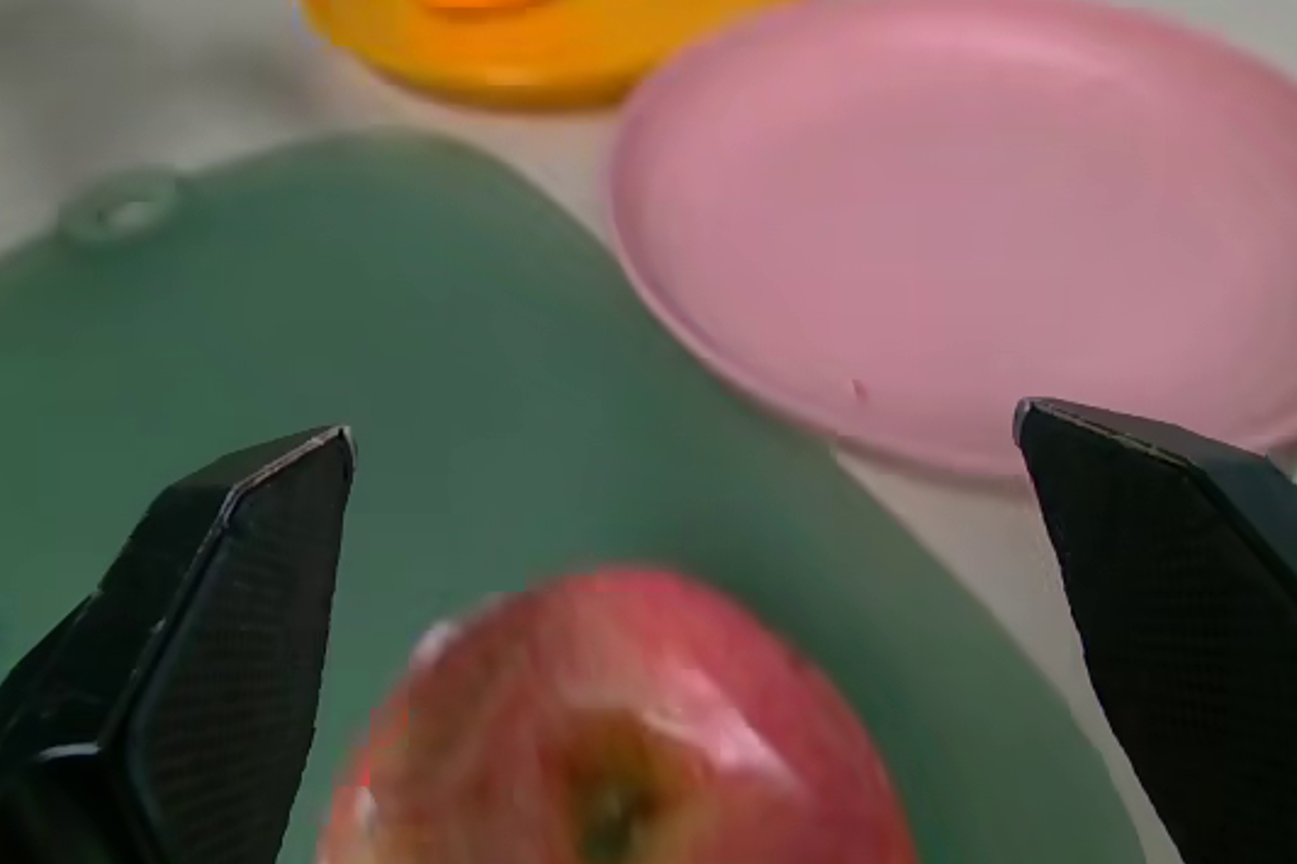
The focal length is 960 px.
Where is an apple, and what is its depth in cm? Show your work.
Pixel: (607, 784)
Endpoints: (346, 775), (886, 775)
Apparent size = 886 - 346 = 540 px
Real size ≈ 7.3 cm
Depth = focal length × real size / apparent size = 960 × 7.3 / 540 = 13.0 cm
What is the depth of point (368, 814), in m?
0.124
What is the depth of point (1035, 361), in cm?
23.2
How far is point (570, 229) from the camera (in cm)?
28.5
